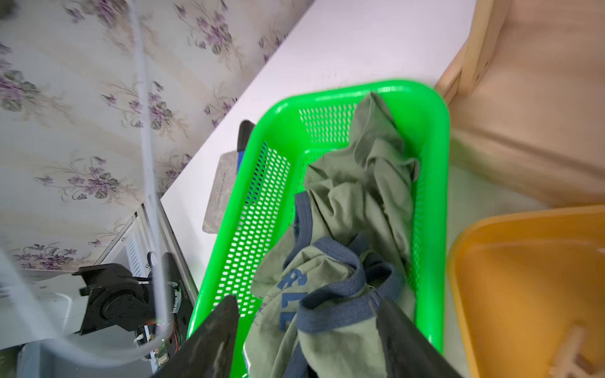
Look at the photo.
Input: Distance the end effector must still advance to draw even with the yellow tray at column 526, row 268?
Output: 4.0in more.
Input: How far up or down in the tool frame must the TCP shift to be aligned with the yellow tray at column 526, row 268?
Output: Move 3.2in down.
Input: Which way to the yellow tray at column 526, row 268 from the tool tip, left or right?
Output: I'd say right.
